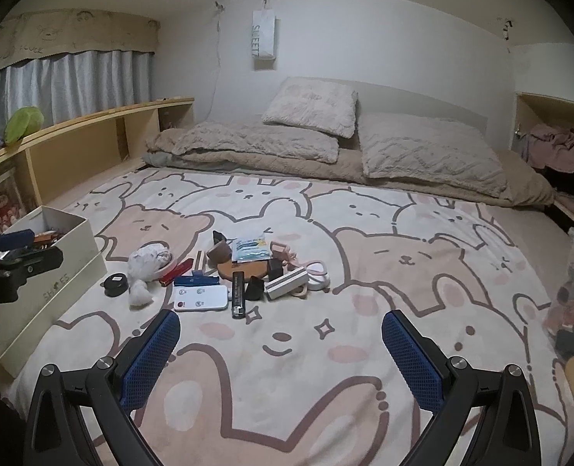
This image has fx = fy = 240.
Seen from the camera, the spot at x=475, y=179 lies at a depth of seventy centimetres.
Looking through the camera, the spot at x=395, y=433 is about sixteen centimetres away.
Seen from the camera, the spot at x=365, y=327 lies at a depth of twenty-nine centimetres.
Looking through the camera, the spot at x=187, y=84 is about one hundred fifteen centimetres away.
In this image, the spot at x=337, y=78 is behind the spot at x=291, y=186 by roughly twenty-six centimetres.
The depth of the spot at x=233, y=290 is thirty-four centimetres.
